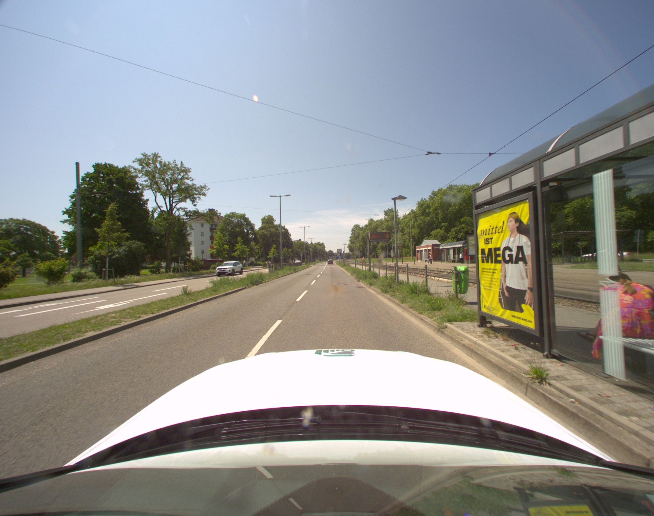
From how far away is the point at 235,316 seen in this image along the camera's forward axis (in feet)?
22.3

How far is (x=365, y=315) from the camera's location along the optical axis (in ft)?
21.9

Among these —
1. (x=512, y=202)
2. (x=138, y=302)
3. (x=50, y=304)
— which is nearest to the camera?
(x=512, y=202)

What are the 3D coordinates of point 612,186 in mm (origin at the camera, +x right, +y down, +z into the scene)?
(4220, -1037, 3671)

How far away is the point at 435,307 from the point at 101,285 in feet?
72.6

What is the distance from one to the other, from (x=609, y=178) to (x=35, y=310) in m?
16.5

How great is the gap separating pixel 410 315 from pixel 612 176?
438 centimetres

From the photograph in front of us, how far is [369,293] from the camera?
1098 cm

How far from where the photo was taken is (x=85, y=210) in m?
25.6

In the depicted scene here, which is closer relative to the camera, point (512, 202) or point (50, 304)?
point (512, 202)

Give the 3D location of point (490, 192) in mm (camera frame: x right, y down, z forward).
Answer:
(2619, -1043, 4040)

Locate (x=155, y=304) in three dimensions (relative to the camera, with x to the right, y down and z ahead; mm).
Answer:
(-6006, 1612, 8319)

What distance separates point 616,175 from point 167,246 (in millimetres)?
37869

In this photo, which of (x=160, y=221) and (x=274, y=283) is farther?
(x=160, y=221)

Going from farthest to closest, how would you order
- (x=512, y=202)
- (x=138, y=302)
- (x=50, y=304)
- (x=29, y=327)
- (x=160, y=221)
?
(x=160, y=221) > (x=50, y=304) > (x=138, y=302) > (x=29, y=327) > (x=512, y=202)

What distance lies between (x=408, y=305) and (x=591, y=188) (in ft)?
16.0

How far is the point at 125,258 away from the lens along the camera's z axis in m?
24.4

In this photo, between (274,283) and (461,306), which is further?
(274,283)

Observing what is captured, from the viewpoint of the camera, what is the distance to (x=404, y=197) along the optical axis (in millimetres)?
11001

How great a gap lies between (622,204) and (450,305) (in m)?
58.6

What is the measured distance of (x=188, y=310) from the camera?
7715 millimetres

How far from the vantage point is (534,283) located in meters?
3.20

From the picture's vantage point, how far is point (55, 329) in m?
5.29
